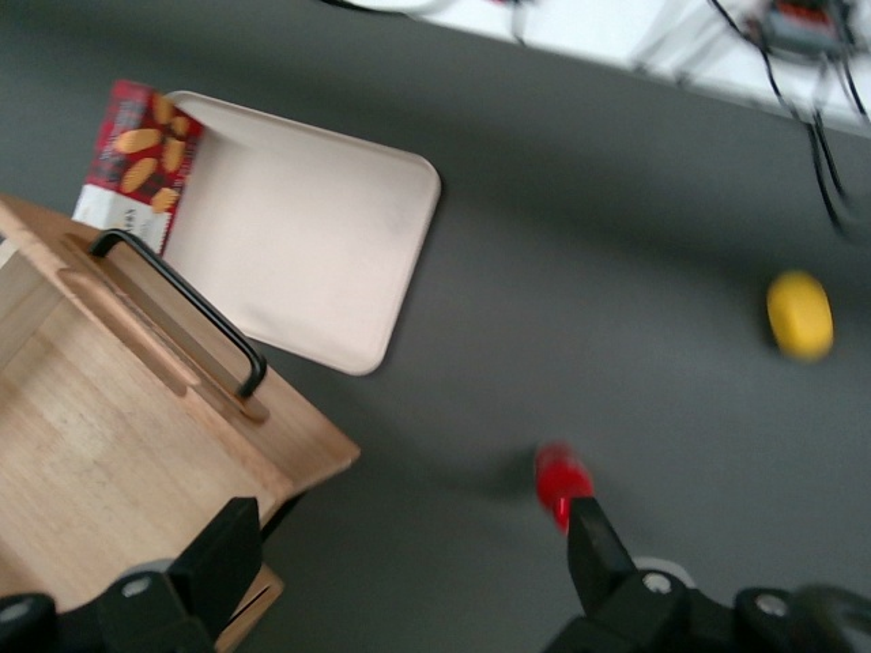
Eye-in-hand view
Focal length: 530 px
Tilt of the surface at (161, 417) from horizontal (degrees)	6
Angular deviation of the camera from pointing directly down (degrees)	8
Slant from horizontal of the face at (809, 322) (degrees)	3
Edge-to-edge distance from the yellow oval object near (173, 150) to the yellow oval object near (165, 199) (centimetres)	2.0
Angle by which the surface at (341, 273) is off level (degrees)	1
